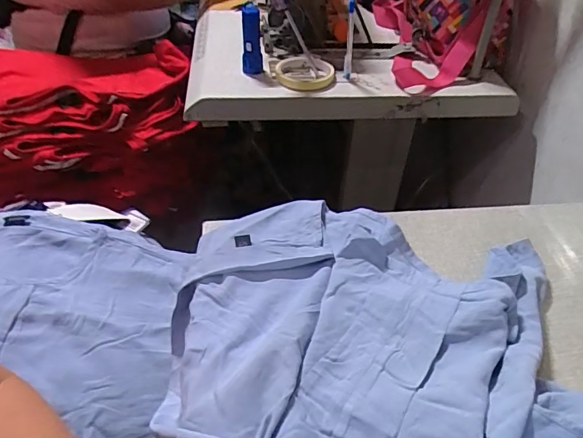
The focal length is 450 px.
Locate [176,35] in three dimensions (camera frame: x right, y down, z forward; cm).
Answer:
(-33.5, -53.7, 133.9)

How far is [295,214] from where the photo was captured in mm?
476

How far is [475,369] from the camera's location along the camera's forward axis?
321 millimetres

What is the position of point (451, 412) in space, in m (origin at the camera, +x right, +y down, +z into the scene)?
(0.107, 0.129, 0.293)

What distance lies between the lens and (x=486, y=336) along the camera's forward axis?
1.149 ft

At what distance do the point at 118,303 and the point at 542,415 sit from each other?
0.489 meters

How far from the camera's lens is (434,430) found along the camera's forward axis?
28.6 cm

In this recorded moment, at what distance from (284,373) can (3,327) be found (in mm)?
344

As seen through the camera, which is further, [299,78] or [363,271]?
[299,78]

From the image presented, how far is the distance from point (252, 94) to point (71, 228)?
0.319 meters

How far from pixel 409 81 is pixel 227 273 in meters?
0.460

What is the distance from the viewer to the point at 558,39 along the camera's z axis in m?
0.669

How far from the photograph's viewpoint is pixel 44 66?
0.886m

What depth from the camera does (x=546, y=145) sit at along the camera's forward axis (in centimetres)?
73.0

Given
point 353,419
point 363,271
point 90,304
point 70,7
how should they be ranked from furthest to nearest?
1. point 70,7
2. point 90,304
3. point 363,271
4. point 353,419

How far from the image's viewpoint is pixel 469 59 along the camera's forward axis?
733 mm

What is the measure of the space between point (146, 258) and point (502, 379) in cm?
48.4

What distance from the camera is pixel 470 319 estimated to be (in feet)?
1.171

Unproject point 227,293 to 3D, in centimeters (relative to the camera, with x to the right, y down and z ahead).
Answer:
(-5.7, 6.6, 40.2)

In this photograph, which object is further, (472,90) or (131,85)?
(131,85)

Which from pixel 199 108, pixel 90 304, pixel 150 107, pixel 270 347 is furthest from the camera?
pixel 150 107

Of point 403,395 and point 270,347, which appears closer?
point 403,395

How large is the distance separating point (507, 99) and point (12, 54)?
0.906 meters
